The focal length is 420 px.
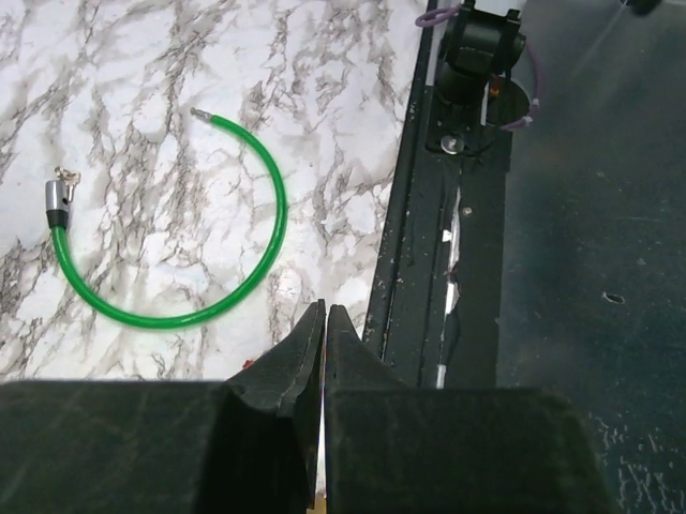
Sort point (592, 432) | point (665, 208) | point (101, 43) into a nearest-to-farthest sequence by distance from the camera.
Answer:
point (592, 432) < point (665, 208) < point (101, 43)

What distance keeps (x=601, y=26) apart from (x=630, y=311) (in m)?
0.461

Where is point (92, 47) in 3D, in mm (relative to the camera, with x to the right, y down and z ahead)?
(-362, -307, 594)

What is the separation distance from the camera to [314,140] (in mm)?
554

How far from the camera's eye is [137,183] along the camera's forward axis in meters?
0.521

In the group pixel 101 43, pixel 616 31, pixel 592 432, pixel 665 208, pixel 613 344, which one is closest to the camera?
pixel 592 432

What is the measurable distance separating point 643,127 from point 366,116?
1.285 feet

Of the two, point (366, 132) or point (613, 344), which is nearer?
point (613, 344)

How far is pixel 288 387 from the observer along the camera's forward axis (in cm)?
7.8

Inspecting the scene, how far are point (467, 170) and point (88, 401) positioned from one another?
0.558 metres

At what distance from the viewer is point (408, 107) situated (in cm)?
57.9

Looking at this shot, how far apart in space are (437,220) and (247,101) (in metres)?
0.305

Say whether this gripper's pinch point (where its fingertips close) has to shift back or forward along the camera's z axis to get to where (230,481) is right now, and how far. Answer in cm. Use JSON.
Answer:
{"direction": "back", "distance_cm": 10.7}

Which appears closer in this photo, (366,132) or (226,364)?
(226,364)

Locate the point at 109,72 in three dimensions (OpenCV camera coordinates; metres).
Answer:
(-0.329, -0.265, 0.579)

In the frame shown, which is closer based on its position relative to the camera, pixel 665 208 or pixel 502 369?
pixel 502 369

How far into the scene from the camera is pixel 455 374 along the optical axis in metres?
0.453

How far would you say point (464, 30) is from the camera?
455 mm

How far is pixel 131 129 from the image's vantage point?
54.8cm

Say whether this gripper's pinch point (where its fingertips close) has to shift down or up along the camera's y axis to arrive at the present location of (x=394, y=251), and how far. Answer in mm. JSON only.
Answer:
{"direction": "up", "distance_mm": 32}

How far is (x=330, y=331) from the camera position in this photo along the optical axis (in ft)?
0.377

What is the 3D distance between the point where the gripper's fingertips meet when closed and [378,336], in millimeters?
334

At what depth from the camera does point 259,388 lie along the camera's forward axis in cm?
7.7

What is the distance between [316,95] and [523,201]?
0.312m

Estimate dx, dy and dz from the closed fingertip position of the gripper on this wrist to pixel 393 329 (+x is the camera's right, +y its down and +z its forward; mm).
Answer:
(60, 57, 325)

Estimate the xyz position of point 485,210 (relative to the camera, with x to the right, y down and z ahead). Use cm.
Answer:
(17.4, -6.5, 52.6)

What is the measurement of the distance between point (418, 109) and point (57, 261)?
492mm
